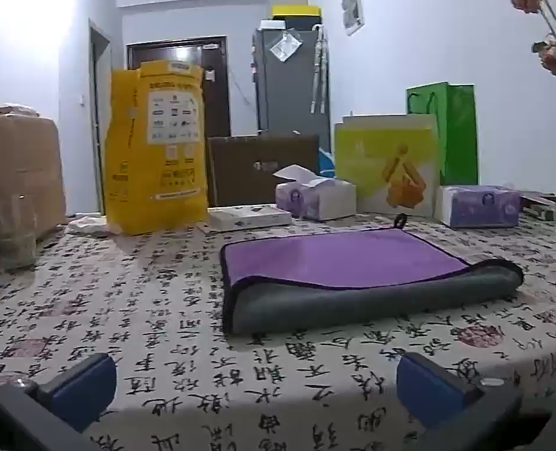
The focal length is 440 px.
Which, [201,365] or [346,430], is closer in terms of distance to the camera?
[346,430]

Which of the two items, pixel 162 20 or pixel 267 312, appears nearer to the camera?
pixel 267 312

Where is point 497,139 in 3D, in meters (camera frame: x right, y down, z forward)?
(0.710, -0.284, 1.283)

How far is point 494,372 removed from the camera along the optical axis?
0.27 metres

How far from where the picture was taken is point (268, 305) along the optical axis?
35.2 cm

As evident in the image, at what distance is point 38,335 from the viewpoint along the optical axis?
0.34 meters

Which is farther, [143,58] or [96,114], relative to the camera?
[143,58]

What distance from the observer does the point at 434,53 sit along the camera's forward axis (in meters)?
1.62

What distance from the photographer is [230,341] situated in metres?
0.34

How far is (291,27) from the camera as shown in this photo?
334.2 cm

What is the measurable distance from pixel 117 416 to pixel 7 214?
1.484 feet

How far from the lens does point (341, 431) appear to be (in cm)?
25.8

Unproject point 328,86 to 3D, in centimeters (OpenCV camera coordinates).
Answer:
(41.1, -111.9, 339.8)

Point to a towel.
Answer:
(355,275)

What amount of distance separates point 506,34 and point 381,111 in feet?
4.00

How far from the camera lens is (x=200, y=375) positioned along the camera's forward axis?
0.941 ft

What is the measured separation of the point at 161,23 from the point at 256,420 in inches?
208.94

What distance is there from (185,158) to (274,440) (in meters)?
0.61
